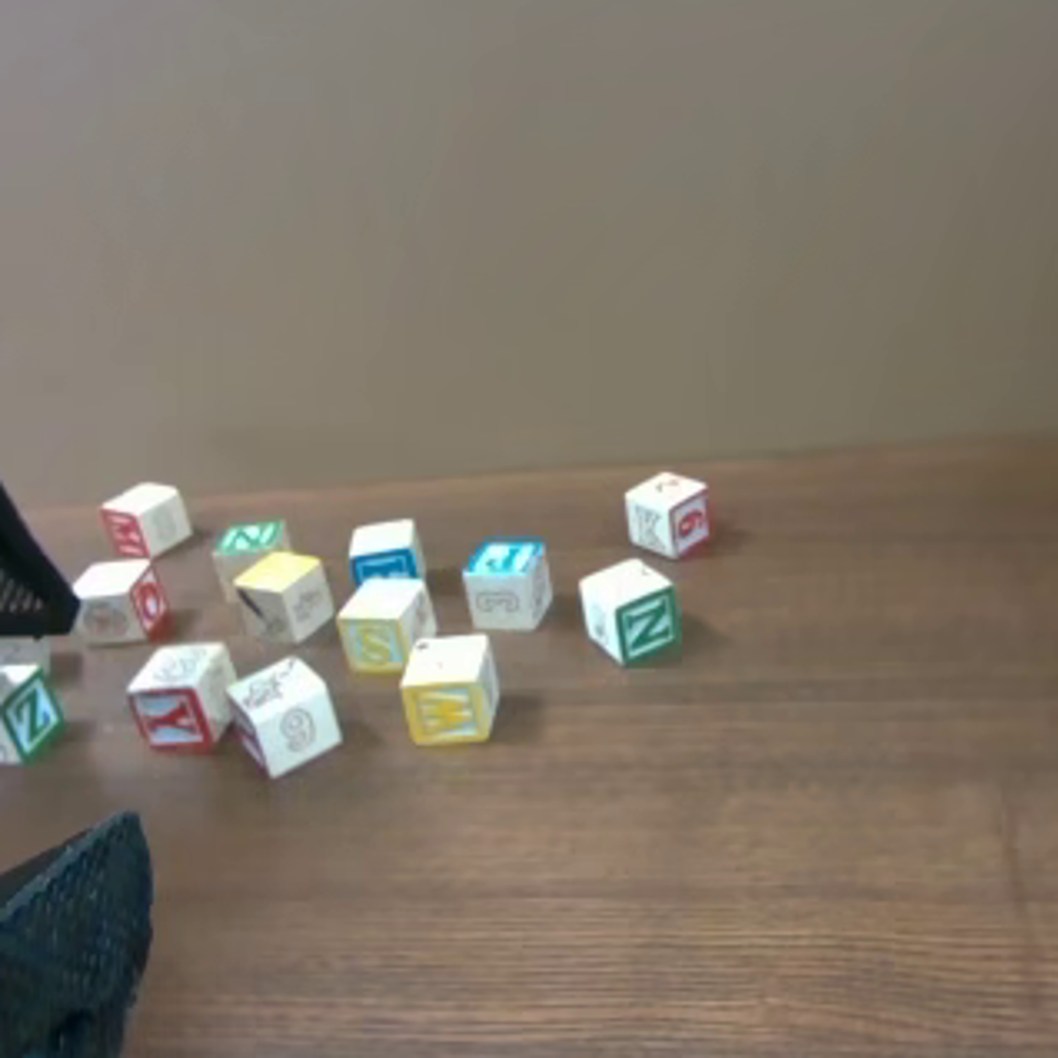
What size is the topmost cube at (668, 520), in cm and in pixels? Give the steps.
Physical size ~ 4.2 cm
Edge pixels: (668, 474), (668, 557)
Size in pixels = 557 - 474 = 83 px
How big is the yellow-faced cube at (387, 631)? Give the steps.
Physical size ~ 4.1 cm
Edge pixels: (387, 577), (387, 670)
Size in pixels = 670 - 577 = 93 px
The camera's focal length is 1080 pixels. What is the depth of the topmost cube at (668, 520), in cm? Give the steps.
Depth = focal length * physical size / size in pixels = 1080 * 4.2 / 83 = 54.7 cm
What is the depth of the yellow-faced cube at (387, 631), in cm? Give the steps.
Depth = focal length * physical size / size in pixels = 1080 * 4.1 / 93 = 47.6 cm
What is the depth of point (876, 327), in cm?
60.3
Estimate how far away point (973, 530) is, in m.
0.528
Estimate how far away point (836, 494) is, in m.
0.581
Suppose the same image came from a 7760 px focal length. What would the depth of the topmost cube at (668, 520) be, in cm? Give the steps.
Depth = focal length * physical size / size in pixels = 7760 * 4.2 / 83 = 392.7 cm
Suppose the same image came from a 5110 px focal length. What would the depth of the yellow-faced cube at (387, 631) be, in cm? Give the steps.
Depth = focal length * physical size / size in pixels = 5110 * 4.1 / 93 = 225.3 cm
